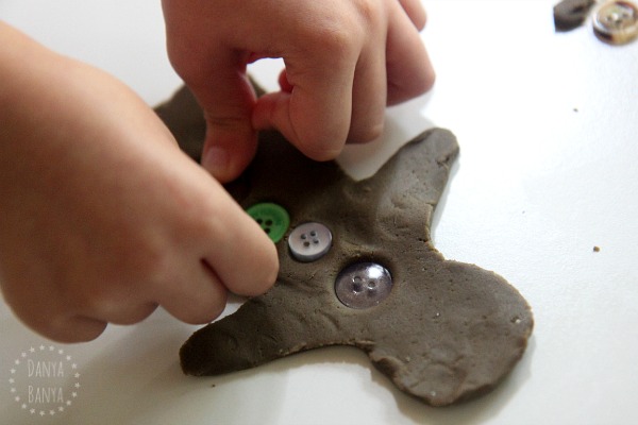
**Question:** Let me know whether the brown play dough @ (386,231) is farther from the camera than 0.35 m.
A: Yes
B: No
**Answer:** B

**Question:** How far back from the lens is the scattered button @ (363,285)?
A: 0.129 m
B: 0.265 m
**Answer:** B

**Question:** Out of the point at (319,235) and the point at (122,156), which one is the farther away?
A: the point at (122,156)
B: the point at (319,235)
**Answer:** B

